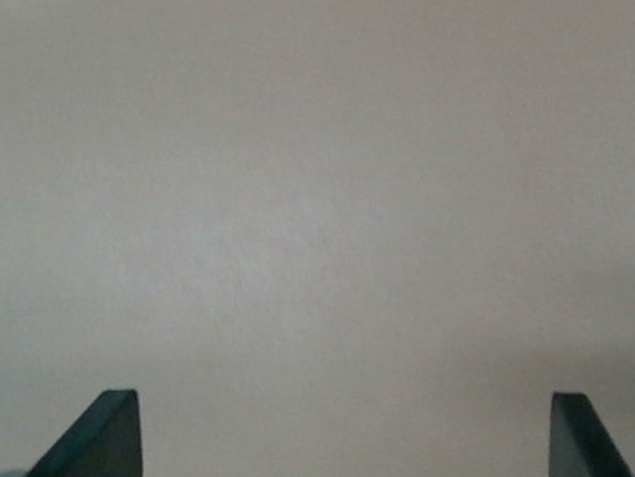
Input: From where this photo was taken, how far away is the spot at <452, 146>, in inches? Just the number.
Output: 17.3
Input: From where this photo was taken, how far away is the spot at <146, 148>, in inches? Just the number.
Output: 19.1
Input: From where this photo was taken, how far away is the spot at <67, 258>, in inches? Just the number.
Output: 19.4
Input: From where this photo was taken, how far away is the spot at <312, 17>, in inches? Just the number.
Output: 18.2
Input: From where this photo was taken, how far away is the spot at <128, 470>, in inches? Just the number.
Output: 6.1
Input: From where this photo was taken, how far away is the spot at <6, 144>, in inches? Just the number.
Output: 20.0
